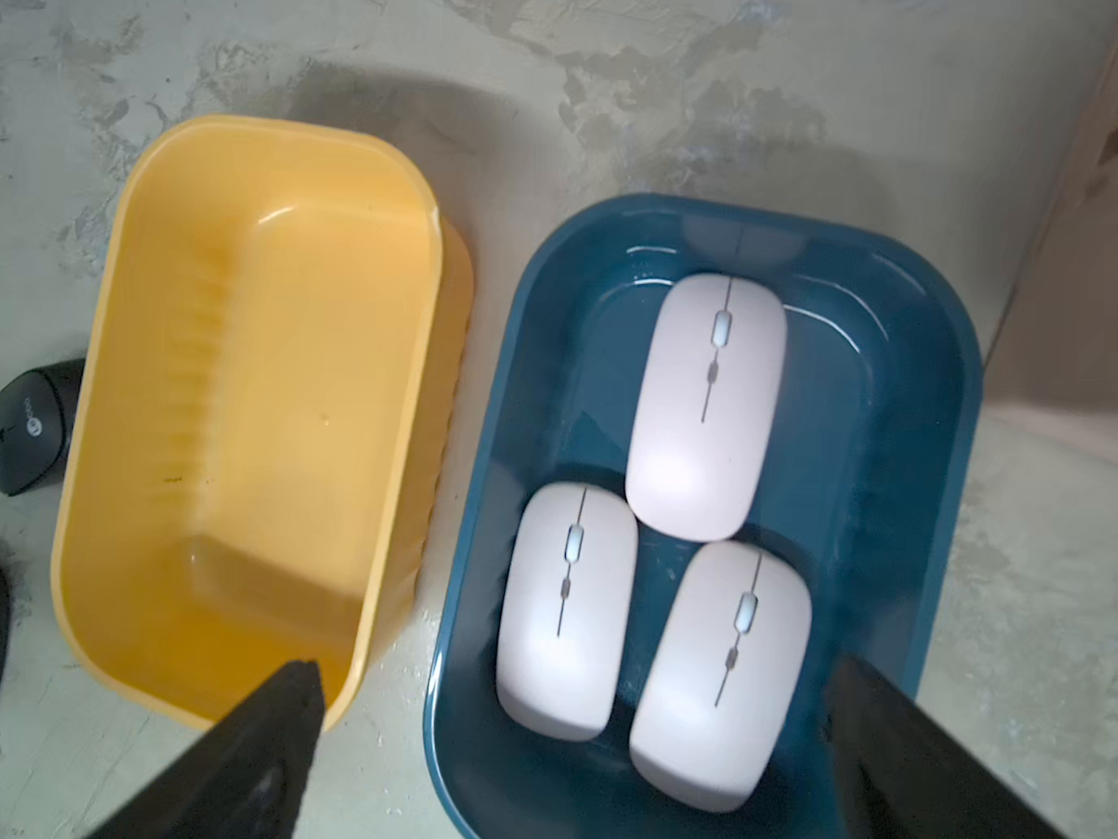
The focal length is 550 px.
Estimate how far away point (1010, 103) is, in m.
0.243
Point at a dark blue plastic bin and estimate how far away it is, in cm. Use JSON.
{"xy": [554, 806], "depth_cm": 23.7}
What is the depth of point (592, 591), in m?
0.243
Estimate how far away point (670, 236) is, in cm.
22.2
